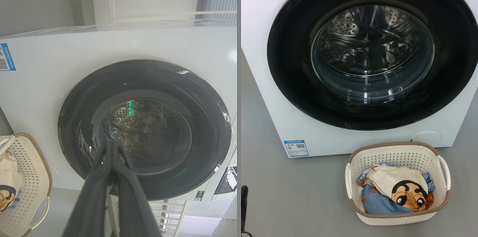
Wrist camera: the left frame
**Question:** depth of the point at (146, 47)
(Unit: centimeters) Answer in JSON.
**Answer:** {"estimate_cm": 33.5}

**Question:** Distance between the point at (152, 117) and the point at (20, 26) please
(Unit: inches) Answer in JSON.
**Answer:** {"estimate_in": 22.2}

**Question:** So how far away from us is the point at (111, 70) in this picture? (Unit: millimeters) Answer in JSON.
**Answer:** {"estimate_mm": 343}

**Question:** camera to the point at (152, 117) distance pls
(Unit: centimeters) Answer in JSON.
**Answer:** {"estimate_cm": 48.2}

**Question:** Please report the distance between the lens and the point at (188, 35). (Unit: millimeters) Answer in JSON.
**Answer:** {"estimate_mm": 312}

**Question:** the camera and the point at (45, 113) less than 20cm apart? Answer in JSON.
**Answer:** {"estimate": false}

